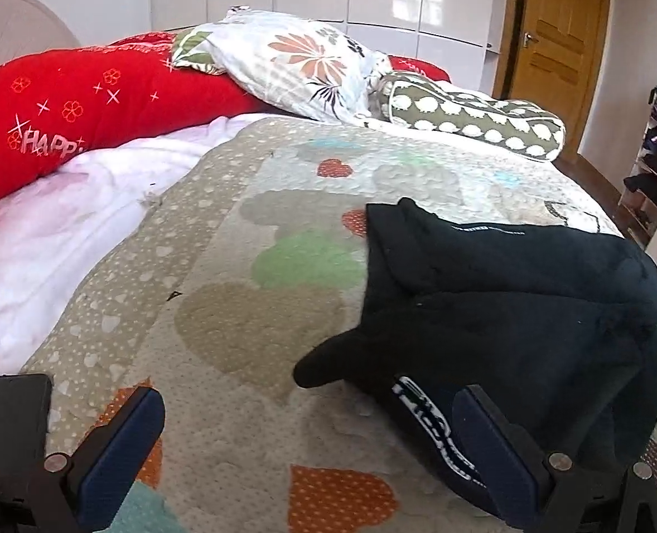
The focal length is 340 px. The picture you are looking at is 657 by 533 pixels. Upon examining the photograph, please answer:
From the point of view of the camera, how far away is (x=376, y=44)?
1.709 meters

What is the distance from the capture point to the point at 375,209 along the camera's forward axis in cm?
35.7

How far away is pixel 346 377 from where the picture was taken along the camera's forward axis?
0.577ft

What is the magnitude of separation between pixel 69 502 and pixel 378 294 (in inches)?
9.95

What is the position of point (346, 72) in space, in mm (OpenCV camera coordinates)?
(43, -420, 658)

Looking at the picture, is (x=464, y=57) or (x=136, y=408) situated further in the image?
(x=464, y=57)

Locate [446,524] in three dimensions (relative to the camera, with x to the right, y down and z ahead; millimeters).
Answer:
(68, 140, 142)

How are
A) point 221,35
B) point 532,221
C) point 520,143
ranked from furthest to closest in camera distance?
1. point 520,143
2. point 221,35
3. point 532,221

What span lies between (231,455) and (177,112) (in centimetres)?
59.5

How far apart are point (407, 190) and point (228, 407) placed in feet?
1.111

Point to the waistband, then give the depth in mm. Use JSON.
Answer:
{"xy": [431, 436], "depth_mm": 154}

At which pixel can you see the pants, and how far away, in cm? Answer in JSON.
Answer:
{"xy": [521, 302], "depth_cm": 23.0}

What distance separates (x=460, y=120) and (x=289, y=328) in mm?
569

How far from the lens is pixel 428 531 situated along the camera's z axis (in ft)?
0.456

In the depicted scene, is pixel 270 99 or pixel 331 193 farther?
pixel 270 99

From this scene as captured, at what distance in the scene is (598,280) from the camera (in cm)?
29.4

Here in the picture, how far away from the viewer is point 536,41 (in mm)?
1852

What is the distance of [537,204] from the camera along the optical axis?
43.2 cm

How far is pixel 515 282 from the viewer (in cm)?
24.7
